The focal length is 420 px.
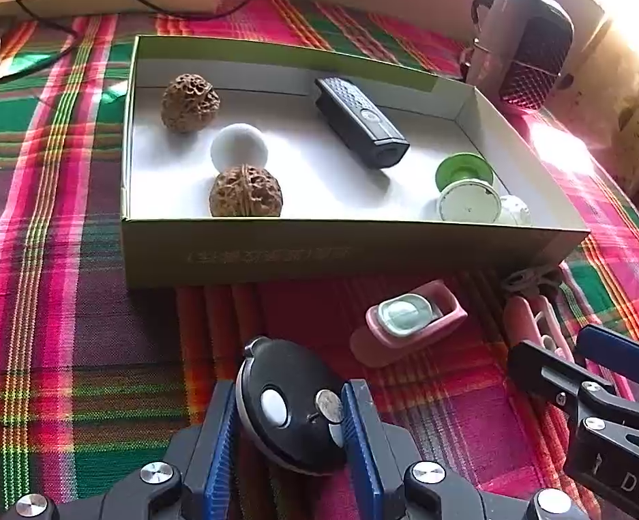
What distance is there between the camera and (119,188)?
0.166 meters

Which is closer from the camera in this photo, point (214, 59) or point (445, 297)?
point (445, 297)

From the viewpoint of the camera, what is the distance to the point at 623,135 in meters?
0.632

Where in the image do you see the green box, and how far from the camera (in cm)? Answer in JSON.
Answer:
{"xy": [351, 252], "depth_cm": 15.6}

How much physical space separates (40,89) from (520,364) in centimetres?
29.6

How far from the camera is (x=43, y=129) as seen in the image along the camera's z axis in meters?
0.177

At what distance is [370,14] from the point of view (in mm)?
497

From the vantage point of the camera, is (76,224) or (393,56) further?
(393,56)

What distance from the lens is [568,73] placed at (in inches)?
25.90

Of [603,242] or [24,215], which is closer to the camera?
[24,215]

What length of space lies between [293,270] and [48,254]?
0.095 metres

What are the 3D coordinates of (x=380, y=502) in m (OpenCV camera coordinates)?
(0.012, 0.046, 0.070)

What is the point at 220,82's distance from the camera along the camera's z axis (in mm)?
231

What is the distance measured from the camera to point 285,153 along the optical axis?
0.698ft

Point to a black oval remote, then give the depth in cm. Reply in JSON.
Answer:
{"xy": [290, 413], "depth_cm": 10.3}

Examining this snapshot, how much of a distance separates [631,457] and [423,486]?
70 millimetres

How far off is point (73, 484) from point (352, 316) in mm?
115

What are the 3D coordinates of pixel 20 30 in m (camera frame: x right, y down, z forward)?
(-0.252, -0.205, 0.254)

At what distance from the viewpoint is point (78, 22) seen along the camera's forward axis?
0.909ft
